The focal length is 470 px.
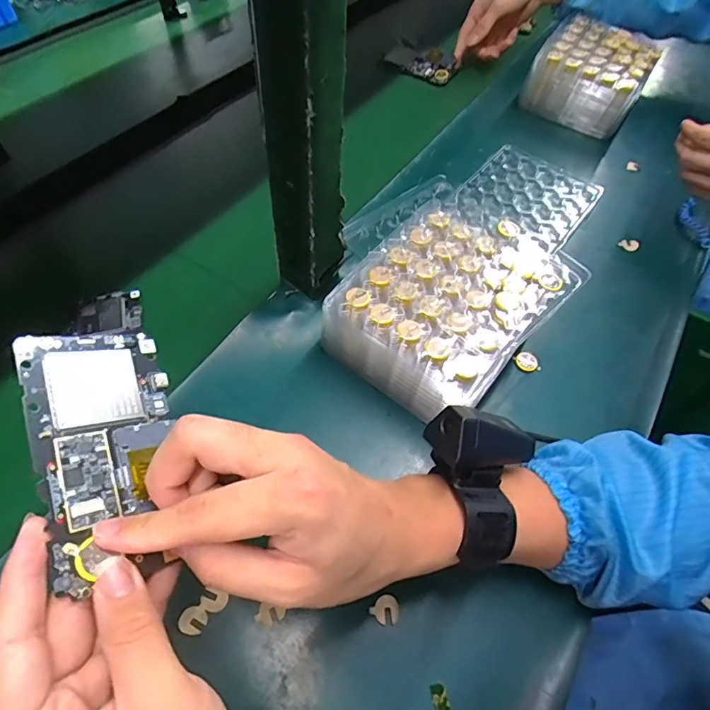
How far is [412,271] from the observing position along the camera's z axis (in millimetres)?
388

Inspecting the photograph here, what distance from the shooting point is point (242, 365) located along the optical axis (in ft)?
1.350

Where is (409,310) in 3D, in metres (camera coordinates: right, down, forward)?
(0.043, -0.035, 0.371)

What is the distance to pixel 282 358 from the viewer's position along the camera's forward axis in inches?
16.54

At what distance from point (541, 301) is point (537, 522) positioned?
178 millimetres

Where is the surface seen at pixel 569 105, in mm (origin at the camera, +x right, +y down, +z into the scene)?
(290, -337, 629)

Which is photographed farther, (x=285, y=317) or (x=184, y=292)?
(x=184, y=292)

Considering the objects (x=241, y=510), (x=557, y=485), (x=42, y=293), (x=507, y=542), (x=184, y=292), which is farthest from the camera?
(x=42, y=293)

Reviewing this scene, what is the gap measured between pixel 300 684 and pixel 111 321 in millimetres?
339

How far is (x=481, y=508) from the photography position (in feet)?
0.881

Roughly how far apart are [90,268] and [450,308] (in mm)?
653

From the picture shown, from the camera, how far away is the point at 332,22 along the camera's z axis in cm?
27.5

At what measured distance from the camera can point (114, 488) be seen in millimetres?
228

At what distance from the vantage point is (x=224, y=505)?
205 mm

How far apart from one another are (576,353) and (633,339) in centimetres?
7.4

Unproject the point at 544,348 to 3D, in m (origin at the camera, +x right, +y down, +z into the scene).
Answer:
(0.177, -0.006, 0.434)

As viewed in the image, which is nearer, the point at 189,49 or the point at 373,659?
the point at 373,659

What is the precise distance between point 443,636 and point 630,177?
1.953ft

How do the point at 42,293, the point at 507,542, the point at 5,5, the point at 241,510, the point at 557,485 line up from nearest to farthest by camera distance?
the point at 241,510
the point at 507,542
the point at 557,485
the point at 42,293
the point at 5,5

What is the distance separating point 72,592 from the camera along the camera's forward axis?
0.201m

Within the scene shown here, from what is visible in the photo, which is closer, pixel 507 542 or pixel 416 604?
pixel 507 542

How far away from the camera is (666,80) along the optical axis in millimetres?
754

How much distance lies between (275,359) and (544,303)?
0.233 meters
